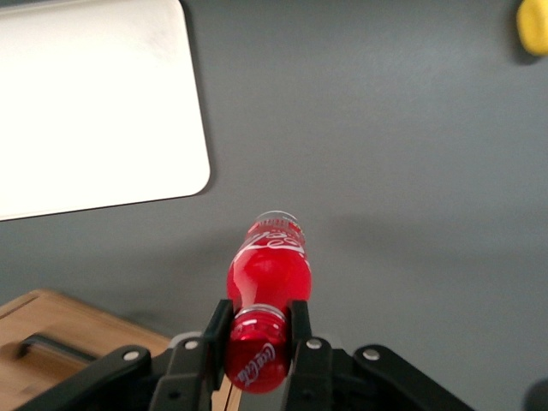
Where in the image can you see a bottle? Don't guess: give "null" if it isn't shown.
[269, 269]
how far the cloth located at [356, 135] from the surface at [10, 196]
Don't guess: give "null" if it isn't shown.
null
